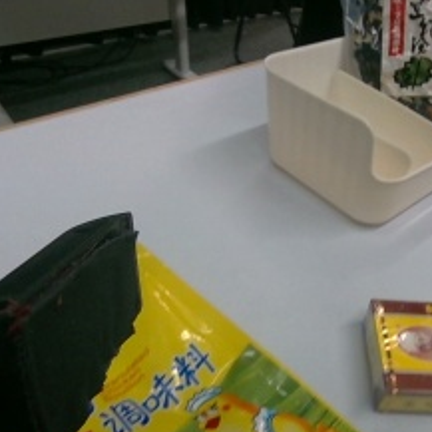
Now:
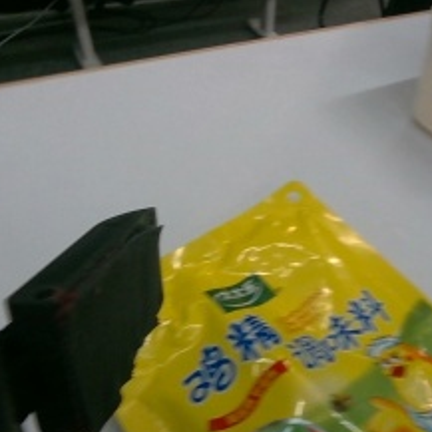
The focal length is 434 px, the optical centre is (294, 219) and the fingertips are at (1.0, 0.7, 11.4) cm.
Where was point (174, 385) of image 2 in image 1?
out of view
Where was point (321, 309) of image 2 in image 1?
[146, 370]
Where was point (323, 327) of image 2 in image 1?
[145, 388]
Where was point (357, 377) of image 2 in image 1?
out of view
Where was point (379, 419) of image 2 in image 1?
out of view
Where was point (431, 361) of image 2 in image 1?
[245, 407]
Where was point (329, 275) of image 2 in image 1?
[159, 334]
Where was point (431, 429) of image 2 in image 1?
out of view
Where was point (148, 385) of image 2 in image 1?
out of view
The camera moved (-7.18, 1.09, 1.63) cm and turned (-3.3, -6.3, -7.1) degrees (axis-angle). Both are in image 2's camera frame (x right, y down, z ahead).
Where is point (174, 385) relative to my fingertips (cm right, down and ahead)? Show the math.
Same point in image 1: out of view, so can't triangulate
Estimated depth: about 17.7 cm
Right of the camera = (x - centre x) * depth / focal length = (174 - 294) * 17.7 / 434 = -4.9 cm
Down from the camera = (y - centre y) * depth / focal length = (385 - 219) * 17.7 / 434 = 6.8 cm
Offset = (right, down, depth) - fingertips = (-4.9, 6.8, 17.7) - (1.0, 0.7, 11.4) = (-5.9, 6.1, 6.3) cm
Between the fingers? no
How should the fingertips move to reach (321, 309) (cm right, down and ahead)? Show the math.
Same point in image 1: (146, 370)
Lens distortion: small
Without the rotation = (146, 370) rotated by (3.3, 6.3, 7.1) degrees = (184, 323)
Shift in x = 184 - 321 = -137 px
Pixels from centre = 184 - 294 = -110 px
Depth = (focal length * move right - pixels from centre * move ahead) / shift = (434 * (-7.18) - (-110) * 1.63) / (-137) = (-3116.12 - (-179.3)) / (-137) = -2936.82 / (-137) = 21.4 cm
Right of the camera = (x - centre x) * depth / focal length = (321 - 294) * 21.4 / 434 = 1.3 cm
Down from the camera = (y - centre y) * depth / focal length = (309 - 219) * 21.4 / 434 = 4.4 cm
Offset = (right, down, depth) - fingertips = (1.3, 4.4, 21.4) - (1.0, 0.7, 11.4) = (0.3, 3.7, 10.0) cm
Between the fingers? no
